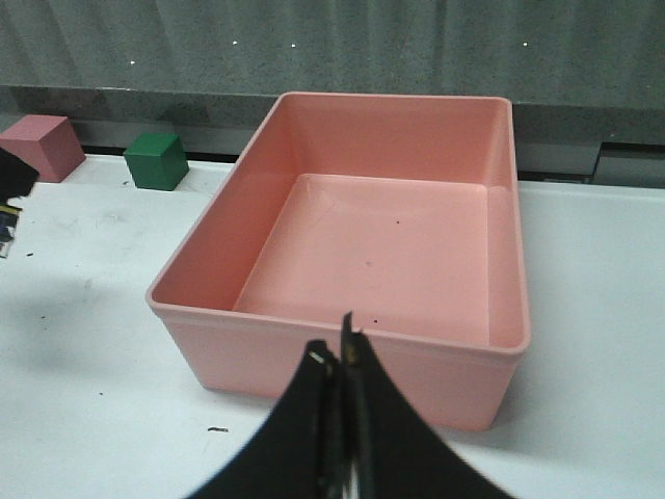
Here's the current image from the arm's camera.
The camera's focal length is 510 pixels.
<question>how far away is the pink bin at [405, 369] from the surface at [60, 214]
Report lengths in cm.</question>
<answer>I get 46.3 centimetres.</answer>
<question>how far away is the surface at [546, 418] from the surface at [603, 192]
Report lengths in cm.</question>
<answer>I get 29.5 centimetres.</answer>
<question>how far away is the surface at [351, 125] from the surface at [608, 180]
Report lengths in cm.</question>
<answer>I get 28.8 centimetres.</answer>
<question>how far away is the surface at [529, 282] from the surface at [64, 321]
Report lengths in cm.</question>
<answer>I get 41.8 centimetres.</answer>
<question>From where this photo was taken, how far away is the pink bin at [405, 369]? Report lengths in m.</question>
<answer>Looks like 0.315 metres.</answer>
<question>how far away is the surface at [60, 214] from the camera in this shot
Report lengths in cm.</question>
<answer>About 59.2 centimetres from the camera.</answer>
